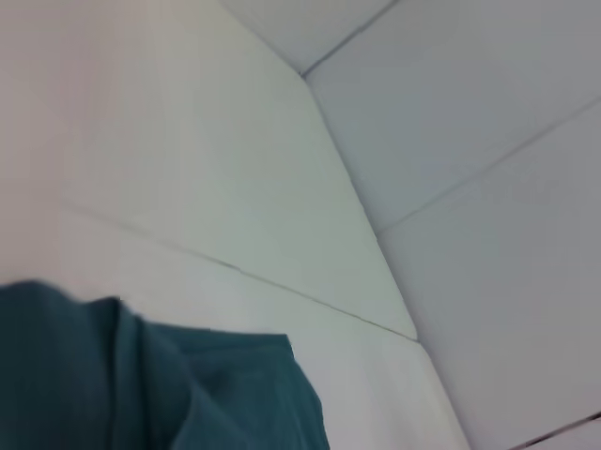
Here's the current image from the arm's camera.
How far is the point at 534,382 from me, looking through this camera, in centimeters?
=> 77.9
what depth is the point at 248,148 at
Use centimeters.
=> 68.5
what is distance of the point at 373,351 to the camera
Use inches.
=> 26.6
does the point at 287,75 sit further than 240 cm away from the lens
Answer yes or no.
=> no
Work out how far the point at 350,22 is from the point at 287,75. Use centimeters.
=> 15.6
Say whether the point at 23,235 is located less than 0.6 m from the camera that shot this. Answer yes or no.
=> yes
